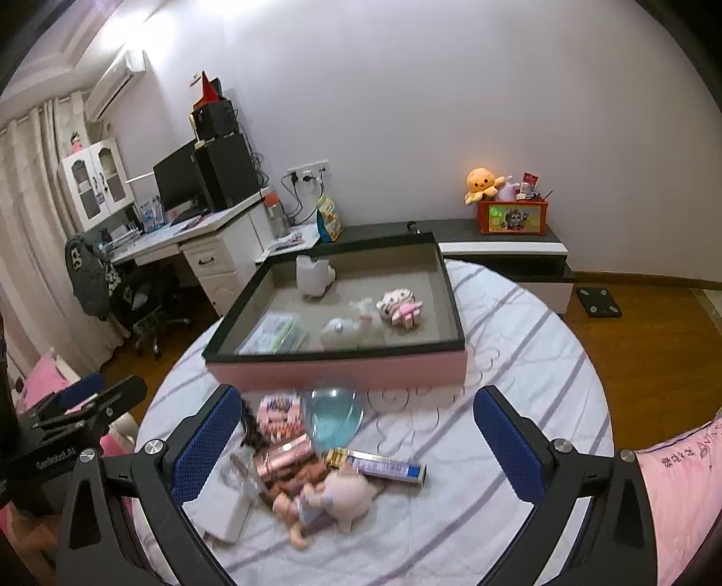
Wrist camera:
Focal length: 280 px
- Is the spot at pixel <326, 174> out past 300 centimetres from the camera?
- No.
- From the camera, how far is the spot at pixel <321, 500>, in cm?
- The camera is 15.8 centimetres from the spot at pixel <321, 500>.
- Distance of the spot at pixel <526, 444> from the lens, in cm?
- The spot at pixel <526, 444> sits about 6.5 centimetres away.
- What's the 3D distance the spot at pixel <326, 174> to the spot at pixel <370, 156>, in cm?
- Close to 26.0 centimetres.
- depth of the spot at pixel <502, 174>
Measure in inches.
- Close to 43.6 inches.
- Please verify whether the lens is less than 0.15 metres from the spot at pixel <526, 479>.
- Yes.
